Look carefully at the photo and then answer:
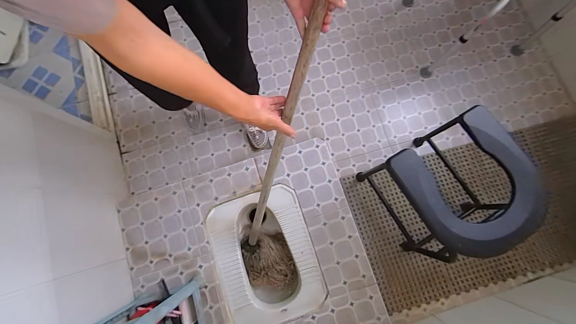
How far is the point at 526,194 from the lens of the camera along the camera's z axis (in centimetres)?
70.0

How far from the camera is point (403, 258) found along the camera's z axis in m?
1.048

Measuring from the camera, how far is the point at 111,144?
1.073m

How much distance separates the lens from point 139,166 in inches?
43.28

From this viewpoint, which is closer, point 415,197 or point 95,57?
point 415,197

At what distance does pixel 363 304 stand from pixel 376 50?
1.152 m

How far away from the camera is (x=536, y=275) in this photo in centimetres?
105.1

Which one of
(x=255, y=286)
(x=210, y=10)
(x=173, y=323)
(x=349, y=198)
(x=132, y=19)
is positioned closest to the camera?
(x=132, y=19)

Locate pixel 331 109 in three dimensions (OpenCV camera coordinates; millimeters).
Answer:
(206, -252, 1168)

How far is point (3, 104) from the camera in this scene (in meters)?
0.654

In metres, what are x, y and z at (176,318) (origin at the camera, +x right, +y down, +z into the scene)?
(-0.391, 0.552, 0.862)

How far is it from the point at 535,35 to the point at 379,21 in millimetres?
776

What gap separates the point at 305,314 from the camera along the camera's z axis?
913 millimetres

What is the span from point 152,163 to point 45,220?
450 mm

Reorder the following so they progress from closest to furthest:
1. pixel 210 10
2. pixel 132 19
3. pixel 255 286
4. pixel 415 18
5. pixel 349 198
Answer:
pixel 132 19
pixel 210 10
pixel 255 286
pixel 349 198
pixel 415 18

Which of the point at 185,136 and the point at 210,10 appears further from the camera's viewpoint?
the point at 185,136

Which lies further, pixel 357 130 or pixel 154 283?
pixel 357 130

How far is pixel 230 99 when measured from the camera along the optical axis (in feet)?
1.466

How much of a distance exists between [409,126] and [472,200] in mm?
406

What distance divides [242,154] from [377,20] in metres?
0.985

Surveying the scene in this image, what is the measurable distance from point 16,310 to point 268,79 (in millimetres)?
1101

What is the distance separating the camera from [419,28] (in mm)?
1279

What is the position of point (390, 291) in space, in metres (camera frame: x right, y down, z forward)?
(0.429, 0.540, 1.022)
